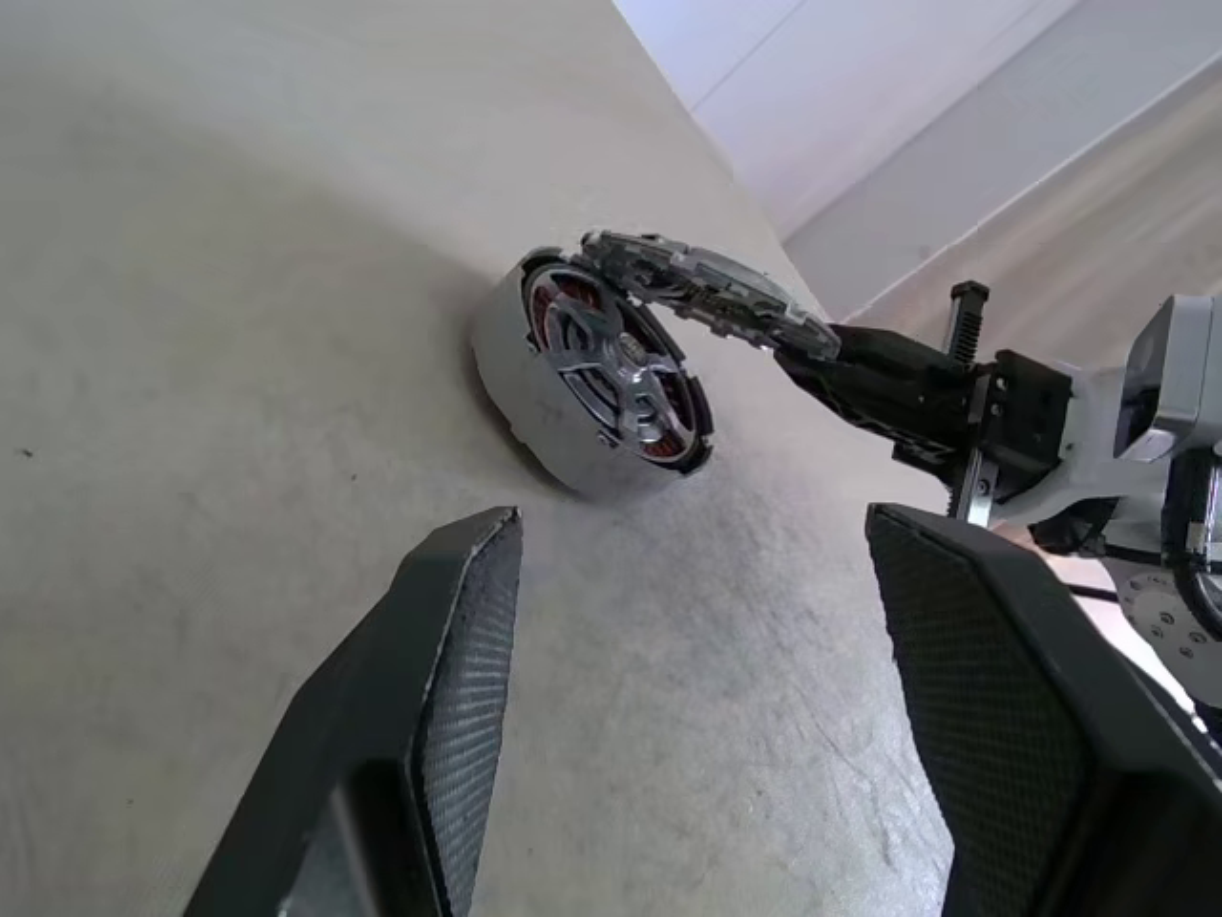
Q1. Measure the width of the lid at pixel x=707, y=295 from the image. Measure in millimeters. Answer in a sentence.
A1. It's about 25 mm across.

Q2. Could you tell me how long the lid at pixel x=707, y=295 is in the real world? Measure in millimeters. Tell me briefly.
A2. 98 mm end to end.

Q3. From where this photo was taken, how far away is the rotor at pixel x=621, y=373? Measure in millimeters. Answer in a sentence.
A3. That's 244 mm.

